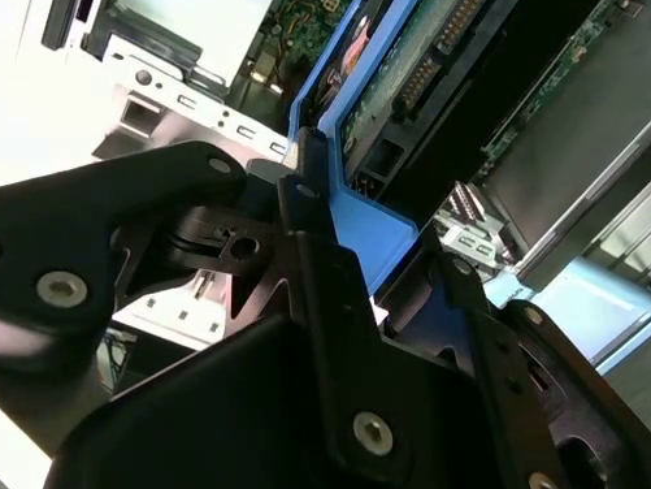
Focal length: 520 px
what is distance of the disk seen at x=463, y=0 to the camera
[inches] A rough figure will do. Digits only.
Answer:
5
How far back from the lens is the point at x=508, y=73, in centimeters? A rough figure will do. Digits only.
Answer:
12
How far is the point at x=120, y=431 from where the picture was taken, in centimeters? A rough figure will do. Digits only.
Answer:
6
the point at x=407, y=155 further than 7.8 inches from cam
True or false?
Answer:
false
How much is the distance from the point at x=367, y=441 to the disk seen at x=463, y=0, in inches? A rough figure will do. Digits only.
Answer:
4
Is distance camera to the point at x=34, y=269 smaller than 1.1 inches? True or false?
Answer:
false
